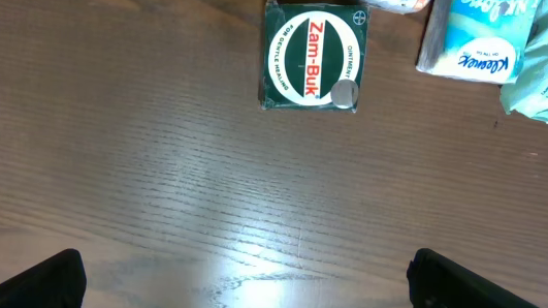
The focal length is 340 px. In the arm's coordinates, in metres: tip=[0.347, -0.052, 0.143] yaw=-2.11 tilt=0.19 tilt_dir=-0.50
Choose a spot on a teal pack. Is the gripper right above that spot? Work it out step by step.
Teal pack: pixel (537, 96)
Where the gripper would land: (244, 142)
Gap right in the picture ≈ 0.177 m
Gap up in the picture ≈ 0.038 m
Picture right, in the arm's axes = (cos(yaw), sin(yaw)) = (cos(-2.11), sin(-2.11)) = (-0.513, -0.858)
Picture up, in the arm's axes = (-sin(yaw), cos(yaw)) = (0.858, -0.513)
Move = gap right * picture right + gap up * picture up = 0.177 * (-0.513, -0.858) + 0.038 * (0.858, -0.513) = (-0.058, -0.171) m
Target = tip + move = (0.347, -0.052) + (-0.058, -0.171) = (0.289, -0.223) m
Length of the move = sqrt((-0.058)^2 + (-0.171)^2) = 0.181 m
Lined up (within 0.02 m)? 0.181 >= 0.02, so no
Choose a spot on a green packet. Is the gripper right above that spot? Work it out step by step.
Green packet: pixel (315, 50)
Where the gripper would land: (244, 142)
Gap right in the picture ≈ 0.042 m
Gap up in the picture ≈ 0.062 m
Picture right, in the arm's axes = (cos(yaw), sin(yaw)) = (cos(-2.11), sin(-2.11)) = (-0.513, -0.858)
Picture up, in the arm's axes = (-sin(yaw), cos(yaw)) = (0.858, -0.513)
Move = gap right * picture right + gap up * picture up = 0.042 * (-0.513, -0.858) + 0.062 * (0.858, -0.513) = (0.032, -0.068) m
Target = tip + move = (0.347, -0.052) + (0.032, -0.068) = (0.379, -0.120) m
Length of the move = sqrt(0.032^2 + (-0.068)^2) = 0.075 m
Lined up (within 0.02 m)? 0.075 >= 0.02, so no
